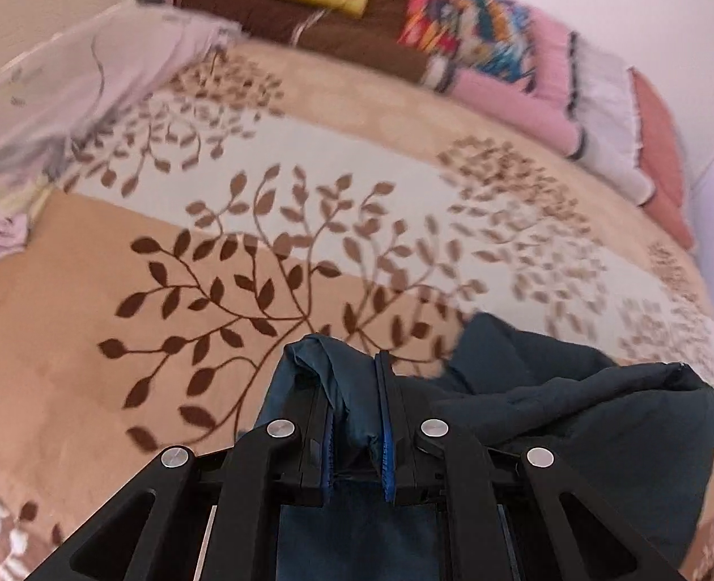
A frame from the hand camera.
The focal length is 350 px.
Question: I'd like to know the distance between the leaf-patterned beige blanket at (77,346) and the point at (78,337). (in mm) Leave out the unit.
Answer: 8

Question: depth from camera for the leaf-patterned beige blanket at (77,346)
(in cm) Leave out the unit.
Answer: 22.1

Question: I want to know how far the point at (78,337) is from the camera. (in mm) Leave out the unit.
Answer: 224

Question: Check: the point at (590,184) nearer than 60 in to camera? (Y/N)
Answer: Y

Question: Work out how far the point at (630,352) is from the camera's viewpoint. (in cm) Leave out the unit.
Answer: 41.8

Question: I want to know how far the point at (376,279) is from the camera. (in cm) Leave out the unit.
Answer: 34.9

